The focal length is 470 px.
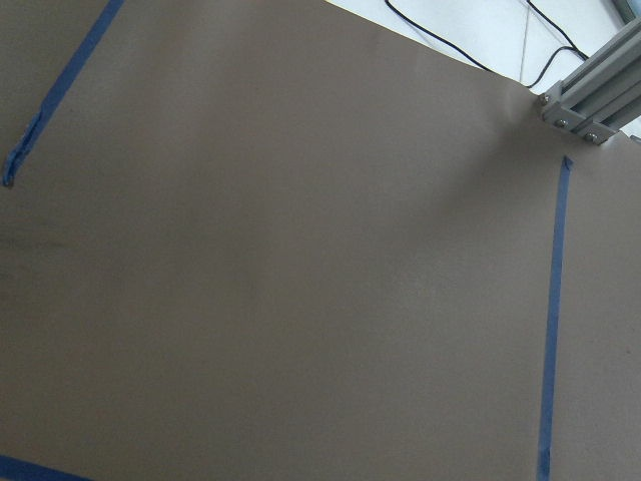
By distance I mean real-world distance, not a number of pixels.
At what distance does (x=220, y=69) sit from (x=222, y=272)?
6.33 inches

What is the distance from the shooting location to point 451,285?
34.9 cm

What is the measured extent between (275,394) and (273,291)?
6.6cm

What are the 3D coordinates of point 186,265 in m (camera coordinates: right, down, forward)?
(-0.087, 0.014, 0.301)

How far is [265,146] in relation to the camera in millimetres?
346

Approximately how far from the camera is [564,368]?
351mm

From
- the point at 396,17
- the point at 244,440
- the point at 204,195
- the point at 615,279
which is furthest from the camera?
the point at 396,17

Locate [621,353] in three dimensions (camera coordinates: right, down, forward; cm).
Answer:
(23.9, 8.8, 37.0)

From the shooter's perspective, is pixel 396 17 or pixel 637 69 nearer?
pixel 637 69

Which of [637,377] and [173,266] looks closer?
[173,266]

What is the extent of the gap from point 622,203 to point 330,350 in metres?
0.313

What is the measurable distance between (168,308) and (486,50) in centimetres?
52.4

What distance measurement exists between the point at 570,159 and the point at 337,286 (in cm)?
26.1

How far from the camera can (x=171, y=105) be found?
336 mm

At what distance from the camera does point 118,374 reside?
27.0 centimetres

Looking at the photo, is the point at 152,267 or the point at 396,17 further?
the point at 396,17

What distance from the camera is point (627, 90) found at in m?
0.376

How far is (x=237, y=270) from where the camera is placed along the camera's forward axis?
30.9 cm

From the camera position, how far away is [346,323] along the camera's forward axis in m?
0.316

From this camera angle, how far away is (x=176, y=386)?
276mm

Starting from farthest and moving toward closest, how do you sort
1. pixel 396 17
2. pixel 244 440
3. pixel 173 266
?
1. pixel 396 17
2. pixel 173 266
3. pixel 244 440

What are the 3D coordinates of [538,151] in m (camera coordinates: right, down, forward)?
(0.195, -0.082, 0.417)

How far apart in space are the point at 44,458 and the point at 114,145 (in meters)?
0.193
